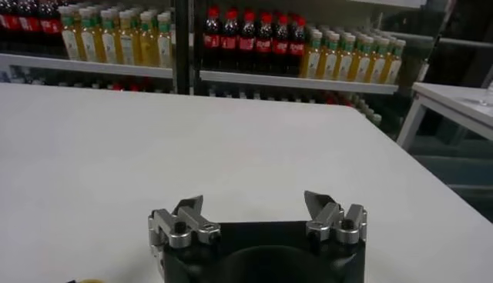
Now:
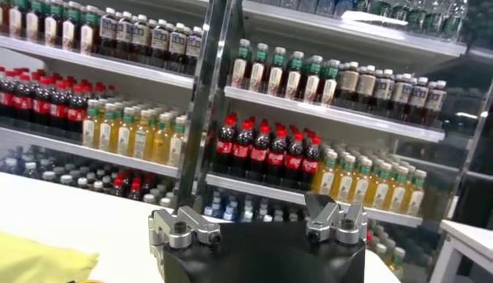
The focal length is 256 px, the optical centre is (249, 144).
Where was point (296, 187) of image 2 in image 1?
[285, 71]
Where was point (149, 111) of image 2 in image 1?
[128, 12]
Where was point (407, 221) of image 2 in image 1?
[385, 89]
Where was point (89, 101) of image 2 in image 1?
[60, 9]
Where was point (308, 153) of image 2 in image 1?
[294, 36]
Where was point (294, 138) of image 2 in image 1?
[279, 23]
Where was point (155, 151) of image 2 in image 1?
[144, 55]
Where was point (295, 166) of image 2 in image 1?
[282, 51]
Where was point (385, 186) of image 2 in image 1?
[367, 60]
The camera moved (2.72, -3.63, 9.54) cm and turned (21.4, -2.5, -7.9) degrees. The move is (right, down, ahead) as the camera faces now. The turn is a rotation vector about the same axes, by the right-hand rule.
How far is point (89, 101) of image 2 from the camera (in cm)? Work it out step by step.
In image 1: (60, 9)
Lens distortion: small
With the camera's turn undone = (60, 9) rotated by (-21.4, 2.5, 7.9) degrees = (109, 97)
Shift in x = 109 − 89 = 20 px
Pixels from centre = 109 − 249 = -140 px
Depth = (focal length × move right − pixels from centre × move ahead) ÷ shift = (256 × 2.72 − (-140) × 9.54) ÷ 20 = (696.32 − (-1335.6)) ÷ 20 = 2031.92 ÷ 20 = 101.6 cm
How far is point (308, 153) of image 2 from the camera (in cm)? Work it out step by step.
In image 1: (294, 36)
Lens distortion: small
With the camera's turn undone = (294, 36) rotated by (-21.4, 2.5, 7.9) degrees = (309, 144)
Shift in y = 144 − 153 = -9 px, too small to triangulate
Depth ≈ 101.1 cm
